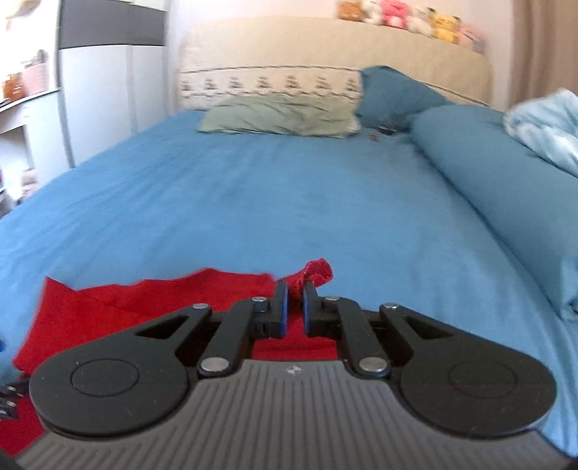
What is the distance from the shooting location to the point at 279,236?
16.84 inches

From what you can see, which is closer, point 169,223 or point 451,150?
point 169,223

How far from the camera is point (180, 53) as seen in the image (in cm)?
133.4

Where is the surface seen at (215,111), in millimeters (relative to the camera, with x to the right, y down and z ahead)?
(-334, -500, 1050)

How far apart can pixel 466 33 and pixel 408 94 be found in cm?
73.2

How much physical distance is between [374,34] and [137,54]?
131.2 cm

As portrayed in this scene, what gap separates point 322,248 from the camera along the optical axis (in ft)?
1.330

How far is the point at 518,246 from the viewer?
14.20 inches

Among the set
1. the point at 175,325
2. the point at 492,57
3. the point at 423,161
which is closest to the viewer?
the point at 175,325

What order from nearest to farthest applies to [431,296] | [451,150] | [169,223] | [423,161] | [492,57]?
[431,296], [169,223], [451,150], [423,161], [492,57]

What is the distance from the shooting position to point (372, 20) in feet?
3.673

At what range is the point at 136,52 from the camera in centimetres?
107.1

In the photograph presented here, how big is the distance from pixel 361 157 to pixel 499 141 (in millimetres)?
426

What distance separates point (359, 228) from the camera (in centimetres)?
45.4

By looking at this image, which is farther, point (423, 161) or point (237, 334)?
point (423, 161)

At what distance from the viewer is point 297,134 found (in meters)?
1.005

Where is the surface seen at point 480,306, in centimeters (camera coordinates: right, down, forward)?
(25.3, 10.7, 28.8)

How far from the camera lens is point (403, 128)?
3.694ft

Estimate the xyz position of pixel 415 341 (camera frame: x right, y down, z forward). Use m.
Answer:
(0.034, 0.032, 0.065)

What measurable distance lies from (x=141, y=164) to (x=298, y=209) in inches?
20.75

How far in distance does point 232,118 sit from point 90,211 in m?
0.722

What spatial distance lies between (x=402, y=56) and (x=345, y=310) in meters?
1.540

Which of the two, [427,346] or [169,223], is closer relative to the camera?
[427,346]
